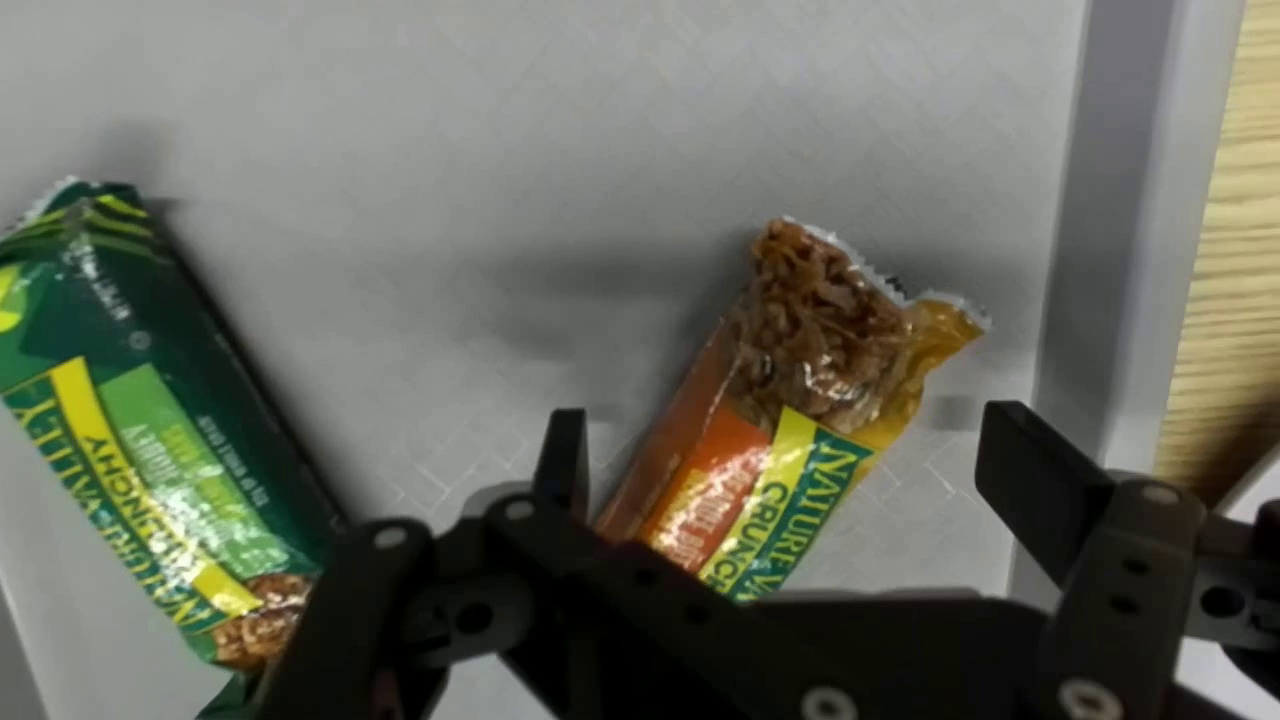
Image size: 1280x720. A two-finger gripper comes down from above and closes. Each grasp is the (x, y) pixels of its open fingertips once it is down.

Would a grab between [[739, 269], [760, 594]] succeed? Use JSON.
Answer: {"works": false, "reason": "slips"}

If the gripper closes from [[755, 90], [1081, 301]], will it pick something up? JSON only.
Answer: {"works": false, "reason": "misses"}

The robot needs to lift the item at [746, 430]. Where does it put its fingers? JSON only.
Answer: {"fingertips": [[640, 347], [896, 470]]}

